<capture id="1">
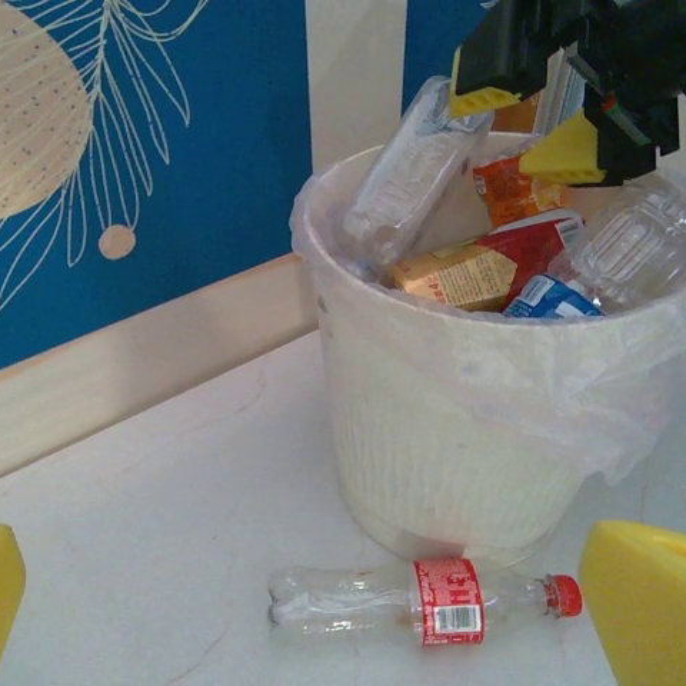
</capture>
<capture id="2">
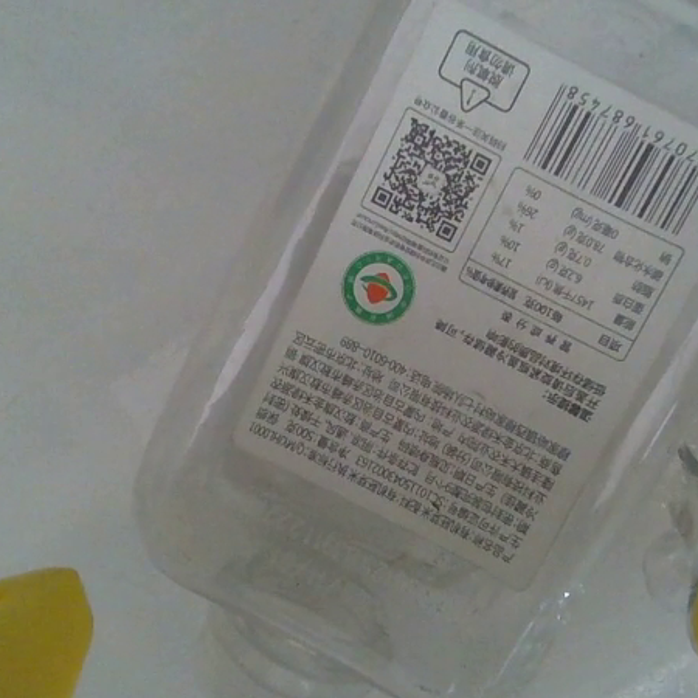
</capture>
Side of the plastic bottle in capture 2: right.
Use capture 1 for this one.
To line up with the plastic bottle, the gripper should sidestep right.
